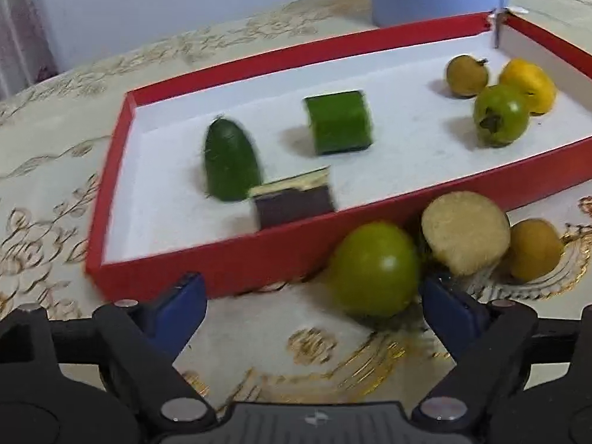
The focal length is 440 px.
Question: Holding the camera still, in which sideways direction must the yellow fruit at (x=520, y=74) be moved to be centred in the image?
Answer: Left

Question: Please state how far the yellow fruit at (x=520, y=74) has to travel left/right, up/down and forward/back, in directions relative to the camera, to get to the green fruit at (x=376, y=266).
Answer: Left 11.3cm; down 9.7cm; back 11.2cm

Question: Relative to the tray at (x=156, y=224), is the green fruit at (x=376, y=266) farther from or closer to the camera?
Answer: Closer

